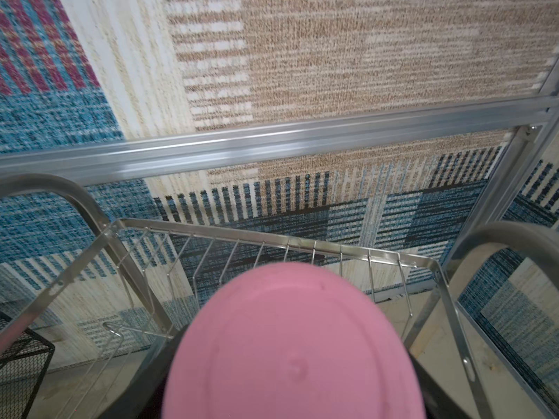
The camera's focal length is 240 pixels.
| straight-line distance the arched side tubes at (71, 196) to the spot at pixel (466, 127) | 43.2 centimeters |
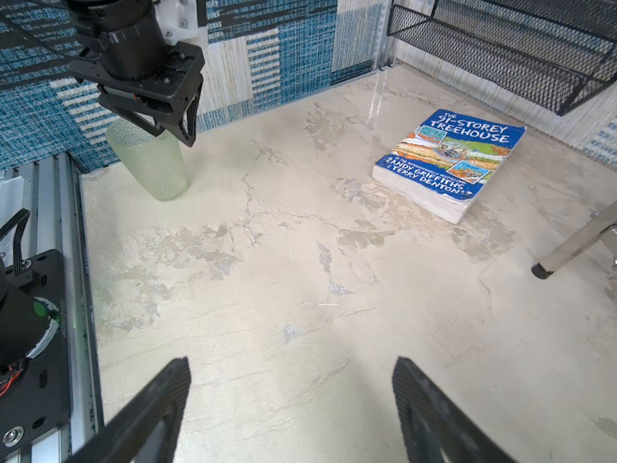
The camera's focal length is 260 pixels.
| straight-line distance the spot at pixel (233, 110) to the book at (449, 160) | 42.9 centimeters |
